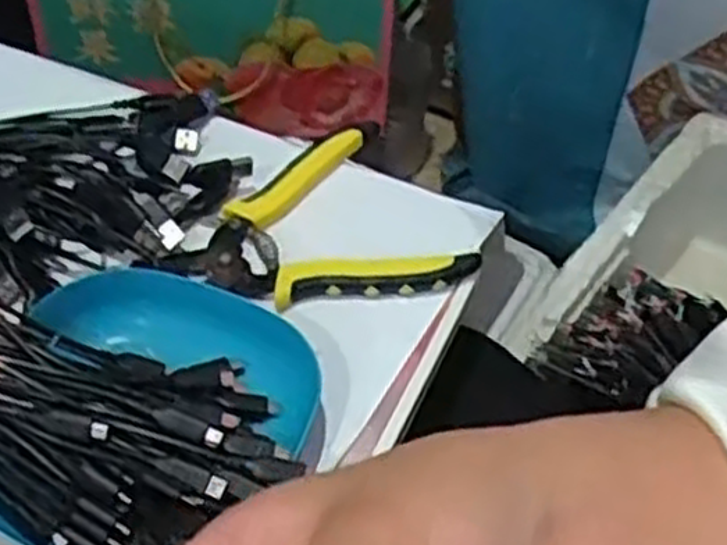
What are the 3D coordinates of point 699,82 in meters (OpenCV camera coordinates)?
(0.285, -0.161, 0.857)

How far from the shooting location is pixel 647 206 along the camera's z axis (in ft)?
2.701

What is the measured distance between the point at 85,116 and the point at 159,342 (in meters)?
0.169

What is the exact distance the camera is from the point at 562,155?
98.1 centimetres

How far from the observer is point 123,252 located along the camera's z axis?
49.5 cm

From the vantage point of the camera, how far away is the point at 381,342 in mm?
487

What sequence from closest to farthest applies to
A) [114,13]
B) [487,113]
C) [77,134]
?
[77,134] < [114,13] < [487,113]

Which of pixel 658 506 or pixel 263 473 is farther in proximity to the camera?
pixel 263 473

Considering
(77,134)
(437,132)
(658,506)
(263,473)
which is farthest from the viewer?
(437,132)

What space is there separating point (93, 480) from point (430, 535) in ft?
0.644

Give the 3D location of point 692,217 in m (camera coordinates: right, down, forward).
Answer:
(0.296, -0.050, 0.913)

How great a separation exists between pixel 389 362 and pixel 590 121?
0.538 metres

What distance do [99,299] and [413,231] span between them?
176 millimetres

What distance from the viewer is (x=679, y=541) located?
0.889ft

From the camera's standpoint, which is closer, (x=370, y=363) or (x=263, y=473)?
(x=263, y=473)

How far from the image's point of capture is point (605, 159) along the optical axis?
0.972 m

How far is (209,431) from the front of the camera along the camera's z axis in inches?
15.78

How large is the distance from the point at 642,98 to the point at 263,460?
0.628 m

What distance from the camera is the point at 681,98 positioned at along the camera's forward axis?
88.1 centimetres

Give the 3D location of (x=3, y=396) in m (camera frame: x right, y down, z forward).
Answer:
(-0.144, 0.050, 0.396)

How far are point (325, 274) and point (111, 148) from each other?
0.142 m

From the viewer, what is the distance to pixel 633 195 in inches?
32.40

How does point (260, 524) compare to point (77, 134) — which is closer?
point (260, 524)
